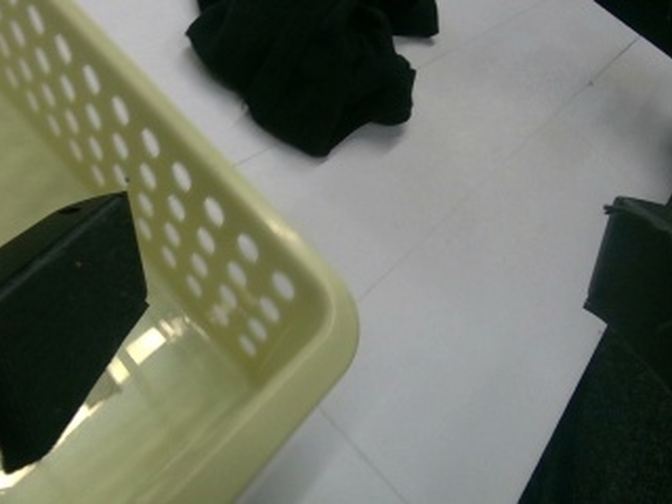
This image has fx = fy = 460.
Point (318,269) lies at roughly 4.7 in from the camera.
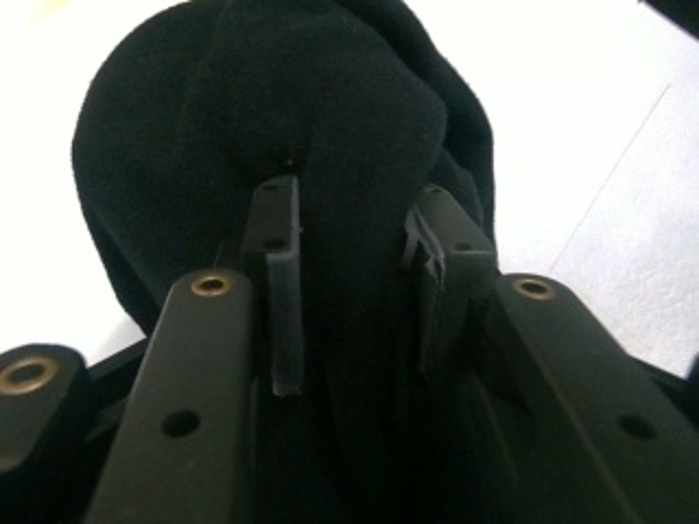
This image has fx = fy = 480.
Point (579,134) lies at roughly 12.2 in from the camera.
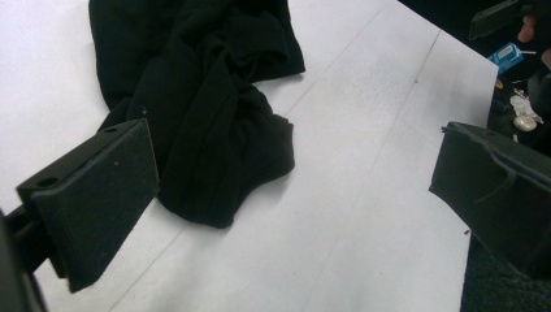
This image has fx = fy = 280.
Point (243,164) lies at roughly 7.1 in from the camera.
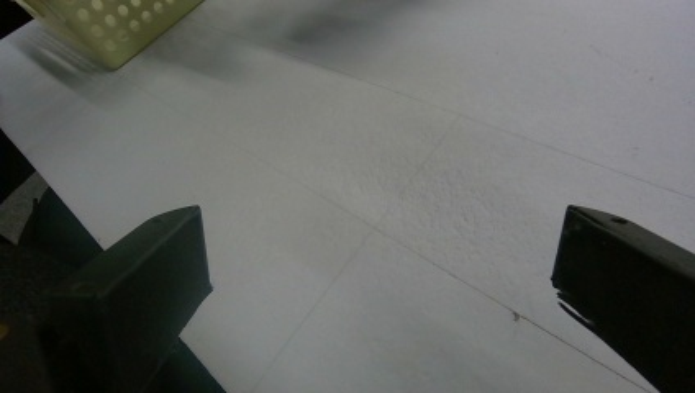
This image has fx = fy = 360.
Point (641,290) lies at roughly 2.7 in from the camera.
